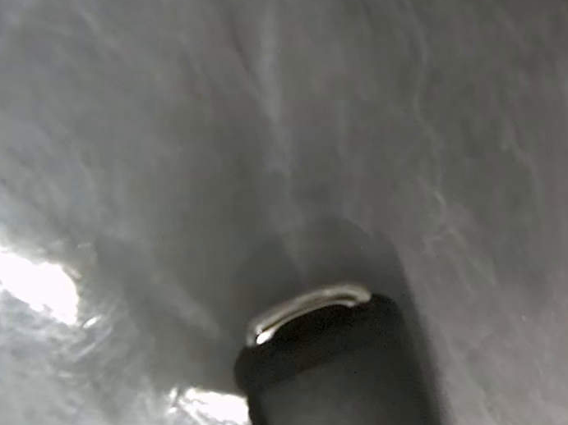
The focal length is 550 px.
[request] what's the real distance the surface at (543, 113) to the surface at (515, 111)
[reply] 7 mm.
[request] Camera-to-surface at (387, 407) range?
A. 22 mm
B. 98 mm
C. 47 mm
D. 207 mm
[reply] B. 98 mm
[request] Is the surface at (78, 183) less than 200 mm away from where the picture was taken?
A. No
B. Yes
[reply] B. Yes
